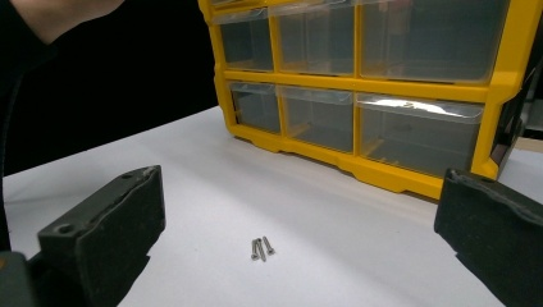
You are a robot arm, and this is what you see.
the surface at (238, 42) depth: 16.4 in.
depth at the surface at (392, 78): 10.8 in.
depth reading for the surface at (204, 184): 14.8 in.
the surface at (287, 179) camera range: 14.1 in.
farther object (the surface at (482, 108) | the surface at (350, 166)): The surface at (350, 166).
the surface at (54, 206) depth value: 14.7 in.
